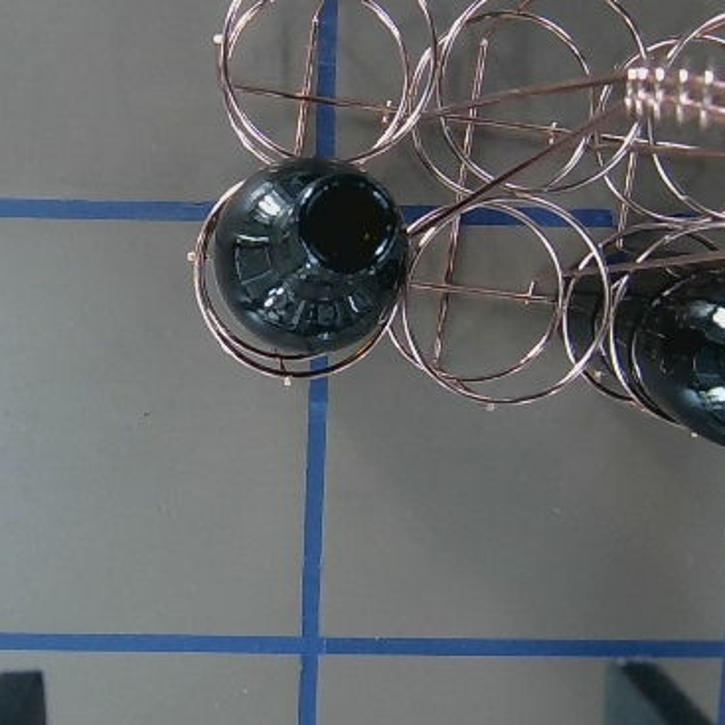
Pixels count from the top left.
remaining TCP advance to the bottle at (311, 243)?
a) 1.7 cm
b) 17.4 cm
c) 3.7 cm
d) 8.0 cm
d)
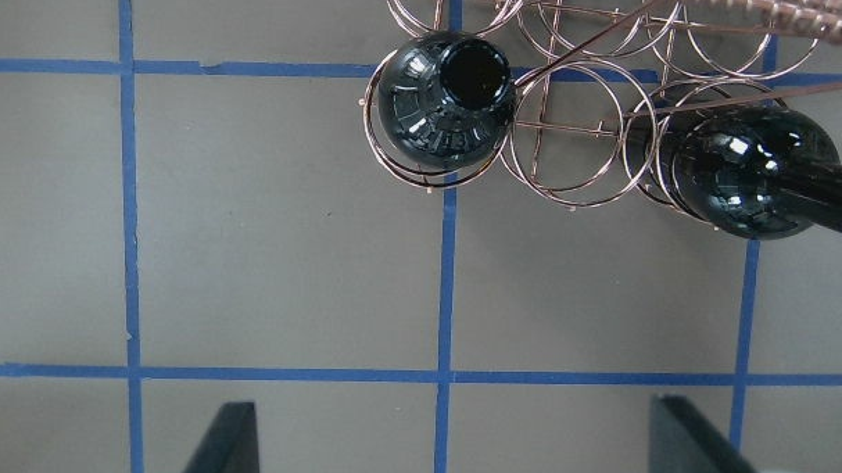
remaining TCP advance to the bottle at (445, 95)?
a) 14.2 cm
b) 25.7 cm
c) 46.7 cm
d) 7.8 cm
d)
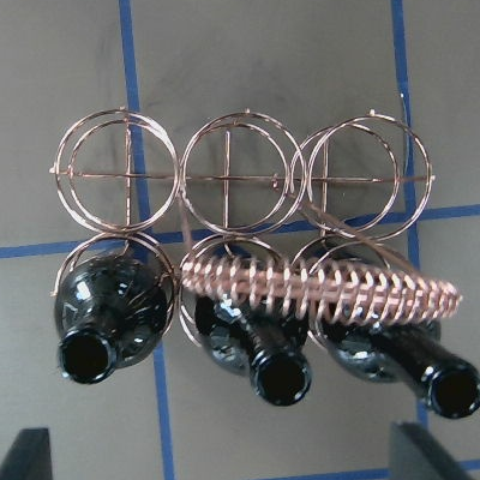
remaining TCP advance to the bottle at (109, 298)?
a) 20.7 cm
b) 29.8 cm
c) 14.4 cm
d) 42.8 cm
c)
